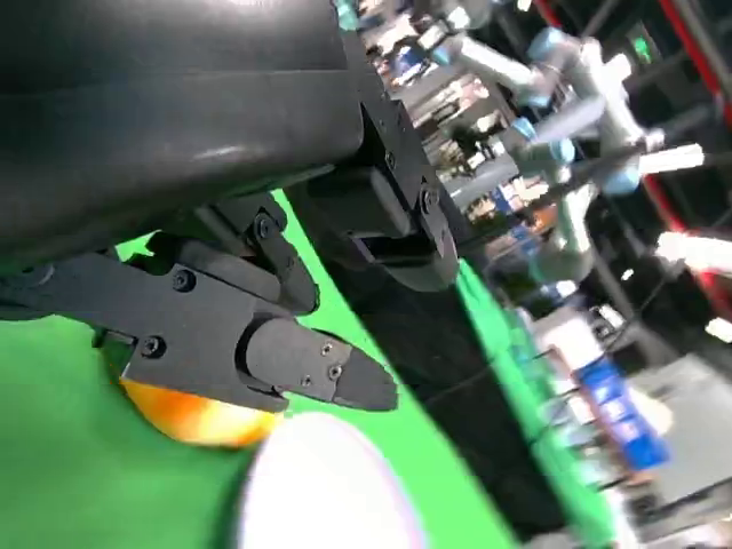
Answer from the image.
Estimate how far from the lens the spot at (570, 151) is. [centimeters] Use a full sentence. Looking through the camera, the spot at (570, 151) is about 135.6 cm away.
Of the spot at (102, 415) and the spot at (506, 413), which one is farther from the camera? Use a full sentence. Between the spot at (506, 413) and the spot at (102, 415), the object deeper in the scene is the spot at (506, 413).
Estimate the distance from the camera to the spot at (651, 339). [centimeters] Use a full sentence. The depth of the spot at (651, 339) is 582.7 cm.
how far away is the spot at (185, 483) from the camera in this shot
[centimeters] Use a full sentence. In this image, the depth of the spot at (185, 483) is roughly 21.6 cm.
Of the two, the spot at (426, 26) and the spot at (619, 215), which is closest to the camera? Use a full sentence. Between the spot at (426, 26) and the spot at (619, 215), the lens is nearest to the spot at (426, 26).
